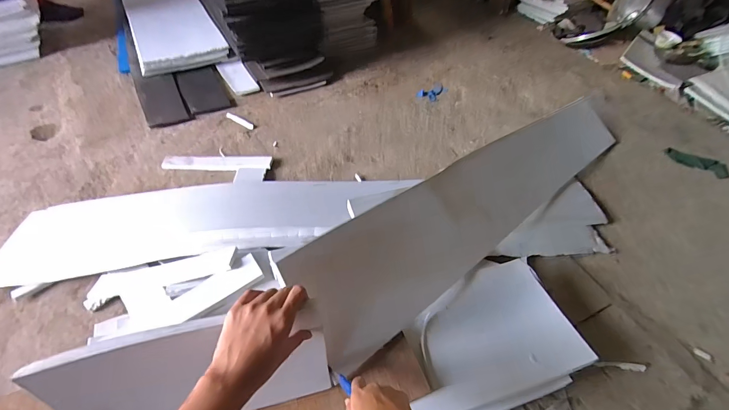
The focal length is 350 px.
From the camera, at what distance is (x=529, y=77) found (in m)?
1.33

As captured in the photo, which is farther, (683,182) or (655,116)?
(655,116)

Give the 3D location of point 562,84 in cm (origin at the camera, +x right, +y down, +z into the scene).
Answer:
(71.9, -43.7, 128.3)

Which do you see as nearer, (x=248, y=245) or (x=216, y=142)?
(x=248, y=245)

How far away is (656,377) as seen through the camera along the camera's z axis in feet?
2.20

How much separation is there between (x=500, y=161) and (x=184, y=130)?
0.90m

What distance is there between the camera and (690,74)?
4.220 ft

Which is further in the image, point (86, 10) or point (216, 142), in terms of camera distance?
point (86, 10)

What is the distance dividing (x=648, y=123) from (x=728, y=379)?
2.631 ft

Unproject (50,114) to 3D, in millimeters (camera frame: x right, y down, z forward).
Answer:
(-996, -288, 1119)

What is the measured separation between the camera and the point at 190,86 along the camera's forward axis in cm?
118.5

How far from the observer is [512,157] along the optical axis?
0.79 meters

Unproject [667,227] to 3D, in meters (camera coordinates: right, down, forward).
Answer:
(0.745, 0.055, 0.868)

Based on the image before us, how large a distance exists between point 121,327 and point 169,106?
2.422 ft

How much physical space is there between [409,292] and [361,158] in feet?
1.56

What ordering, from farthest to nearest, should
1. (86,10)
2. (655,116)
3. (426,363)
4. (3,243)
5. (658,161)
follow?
(86,10) > (655,116) > (658,161) > (3,243) > (426,363)

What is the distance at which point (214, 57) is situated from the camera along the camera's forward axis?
49.43 inches

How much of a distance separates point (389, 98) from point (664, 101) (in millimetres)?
972

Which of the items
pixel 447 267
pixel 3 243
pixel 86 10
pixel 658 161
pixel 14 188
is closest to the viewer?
pixel 447 267

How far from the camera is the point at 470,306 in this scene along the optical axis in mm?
650

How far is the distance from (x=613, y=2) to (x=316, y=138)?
151.6cm

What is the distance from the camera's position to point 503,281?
26.47 inches

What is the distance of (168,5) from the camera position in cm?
158.5
